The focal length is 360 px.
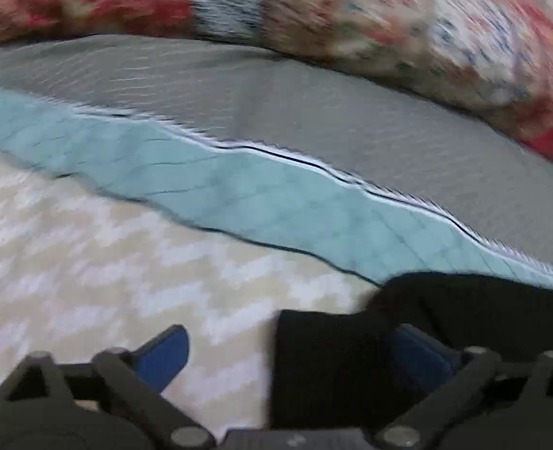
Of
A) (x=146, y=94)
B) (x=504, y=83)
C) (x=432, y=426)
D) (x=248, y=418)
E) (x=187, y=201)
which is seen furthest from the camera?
(x=504, y=83)

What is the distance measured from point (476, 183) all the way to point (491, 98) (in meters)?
0.148

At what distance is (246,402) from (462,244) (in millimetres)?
207

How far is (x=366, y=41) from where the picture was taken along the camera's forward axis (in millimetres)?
346

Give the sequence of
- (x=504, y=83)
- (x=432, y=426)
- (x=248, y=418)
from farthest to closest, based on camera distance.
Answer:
1. (x=504, y=83)
2. (x=248, y=418)
3. (x=432, y=426)

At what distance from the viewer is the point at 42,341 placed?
0.475 feet

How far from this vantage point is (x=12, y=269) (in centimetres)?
16.6

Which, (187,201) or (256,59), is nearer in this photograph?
(187,201)

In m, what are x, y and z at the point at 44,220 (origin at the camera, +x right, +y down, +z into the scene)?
(-0.147, -0.005, 0.193)

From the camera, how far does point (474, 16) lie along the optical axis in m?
0.343

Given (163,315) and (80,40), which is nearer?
(163,315)

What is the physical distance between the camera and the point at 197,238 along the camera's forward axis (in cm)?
21.2

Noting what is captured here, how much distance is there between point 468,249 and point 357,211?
0.100 metres

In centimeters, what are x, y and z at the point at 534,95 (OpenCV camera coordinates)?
(32.8, -17.4, 35.3)

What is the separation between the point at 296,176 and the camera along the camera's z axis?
0.859ft

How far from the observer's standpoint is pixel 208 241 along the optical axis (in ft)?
0.695

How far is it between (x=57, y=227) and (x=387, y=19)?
366 mm

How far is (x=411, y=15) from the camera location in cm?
33.2

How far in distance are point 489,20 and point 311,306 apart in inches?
16.76

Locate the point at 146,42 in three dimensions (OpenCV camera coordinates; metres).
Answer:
(-0.143, -0.199, 0.336)

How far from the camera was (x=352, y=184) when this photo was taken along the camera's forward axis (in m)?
0.270

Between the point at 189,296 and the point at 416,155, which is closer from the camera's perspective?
the point at 189,296

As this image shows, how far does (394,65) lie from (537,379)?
0.375 metres
